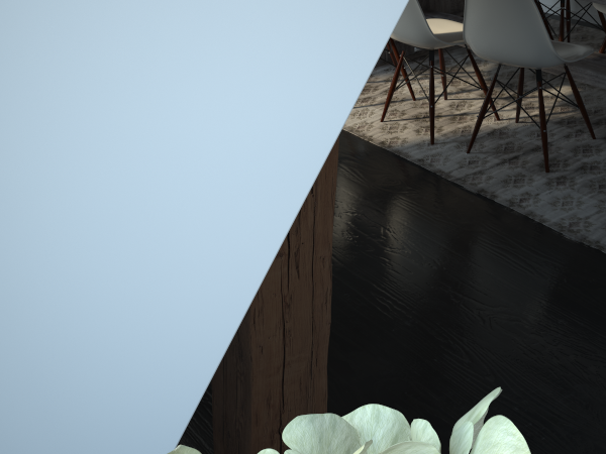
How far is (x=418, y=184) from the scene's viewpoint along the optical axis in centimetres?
360

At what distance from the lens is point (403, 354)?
2.63 meters

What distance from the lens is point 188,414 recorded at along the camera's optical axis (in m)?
0.70

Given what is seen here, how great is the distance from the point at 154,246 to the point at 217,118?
0.33 ft

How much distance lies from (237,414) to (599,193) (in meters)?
2.23

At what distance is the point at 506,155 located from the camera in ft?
12.2

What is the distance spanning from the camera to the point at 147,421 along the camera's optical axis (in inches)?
27.0

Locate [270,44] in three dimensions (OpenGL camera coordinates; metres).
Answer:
(-0.02, 0.13, -0.63)

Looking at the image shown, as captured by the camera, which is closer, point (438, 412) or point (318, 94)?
point (318, 94)

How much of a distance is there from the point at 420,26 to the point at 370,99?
2.76 ft

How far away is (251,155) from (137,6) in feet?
0.45

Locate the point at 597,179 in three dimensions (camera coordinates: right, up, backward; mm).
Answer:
(1154, 187, -3436)

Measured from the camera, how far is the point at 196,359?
690mm

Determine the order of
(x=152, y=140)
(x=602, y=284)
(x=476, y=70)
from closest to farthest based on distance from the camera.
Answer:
(x=152, y=140)
(x=602, y=284)
(x=476, y=70)

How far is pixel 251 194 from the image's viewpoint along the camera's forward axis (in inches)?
26.1

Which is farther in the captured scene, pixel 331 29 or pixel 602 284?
pixel 602 284

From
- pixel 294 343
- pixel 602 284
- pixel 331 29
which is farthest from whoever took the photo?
pixel 602 284

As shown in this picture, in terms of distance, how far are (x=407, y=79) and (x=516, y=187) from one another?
1133 millimetres

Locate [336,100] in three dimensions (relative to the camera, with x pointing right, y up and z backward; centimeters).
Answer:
(3, 10, -67)

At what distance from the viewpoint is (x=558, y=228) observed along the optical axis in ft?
10.3

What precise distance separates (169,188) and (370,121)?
12.0 ft

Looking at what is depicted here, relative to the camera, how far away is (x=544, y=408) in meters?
2.34

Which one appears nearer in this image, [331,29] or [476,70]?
[331,29]
